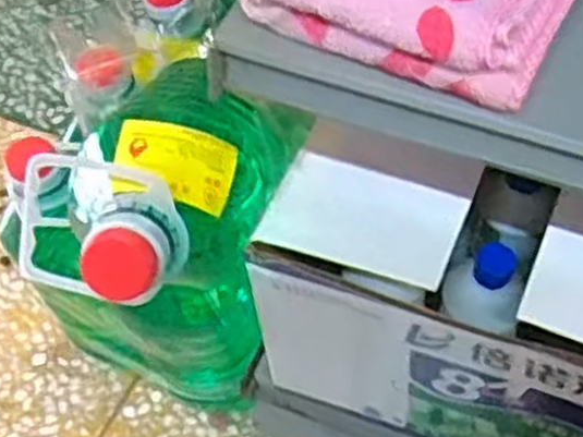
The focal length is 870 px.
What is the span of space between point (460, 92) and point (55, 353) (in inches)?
26.57

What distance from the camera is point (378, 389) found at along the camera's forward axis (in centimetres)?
68.5

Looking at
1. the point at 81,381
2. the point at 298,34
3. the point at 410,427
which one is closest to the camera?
the point at 298,34

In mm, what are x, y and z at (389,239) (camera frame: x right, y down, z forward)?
(67, 14, 585)

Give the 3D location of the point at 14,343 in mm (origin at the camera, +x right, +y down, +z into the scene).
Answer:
(-299, 136, 993)

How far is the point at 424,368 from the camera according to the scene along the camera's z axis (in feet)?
2.07

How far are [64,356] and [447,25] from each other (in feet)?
2.26

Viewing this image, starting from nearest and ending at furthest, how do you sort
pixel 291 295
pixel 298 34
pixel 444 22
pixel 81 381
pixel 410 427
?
pixel 444 22 < pixel 298 34 < pixel 291 295 < pixel 410 427 < pixel 81 381

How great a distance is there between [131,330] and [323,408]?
0.621ft

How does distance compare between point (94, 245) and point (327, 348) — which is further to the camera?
point (327, 348)

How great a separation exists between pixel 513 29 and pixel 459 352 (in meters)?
0.24

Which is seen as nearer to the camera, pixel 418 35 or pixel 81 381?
pixel 418 35

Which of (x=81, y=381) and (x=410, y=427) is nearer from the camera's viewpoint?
(x=410, y=427)

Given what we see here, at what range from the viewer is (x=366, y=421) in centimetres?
73.6

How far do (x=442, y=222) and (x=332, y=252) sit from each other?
7.8cm

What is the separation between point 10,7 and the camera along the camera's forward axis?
1319mm

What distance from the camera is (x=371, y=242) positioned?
0.58m

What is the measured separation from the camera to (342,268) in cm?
57.4

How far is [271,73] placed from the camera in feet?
1.65

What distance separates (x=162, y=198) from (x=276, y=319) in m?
0.17

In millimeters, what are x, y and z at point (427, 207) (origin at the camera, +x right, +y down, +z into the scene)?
(94, -8, 594)

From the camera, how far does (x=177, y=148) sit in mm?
554

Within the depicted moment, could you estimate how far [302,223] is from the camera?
0.59 meters
